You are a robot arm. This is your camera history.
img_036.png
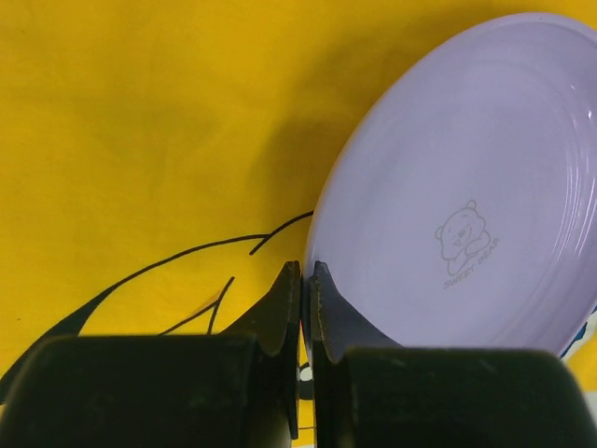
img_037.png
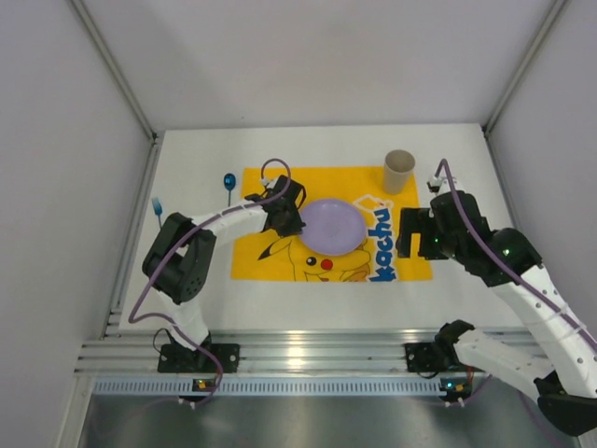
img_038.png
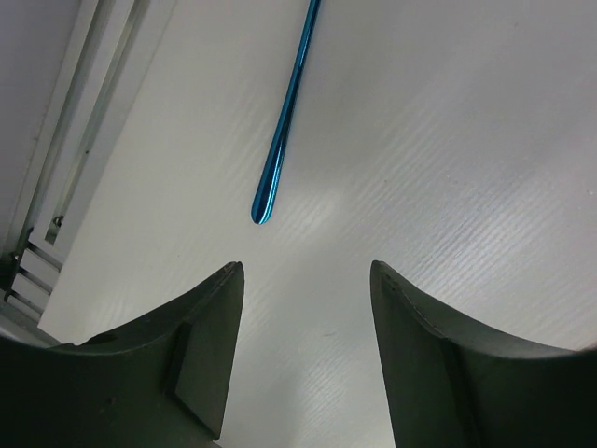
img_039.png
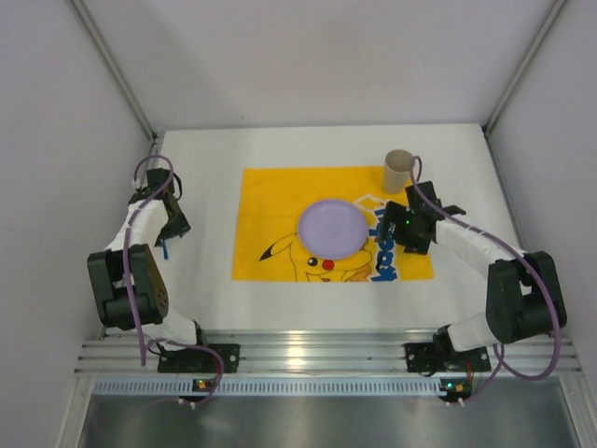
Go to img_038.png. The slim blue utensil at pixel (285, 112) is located 8.5 centimeters from the end effector's fingertips.
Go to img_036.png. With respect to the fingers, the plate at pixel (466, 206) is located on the right.
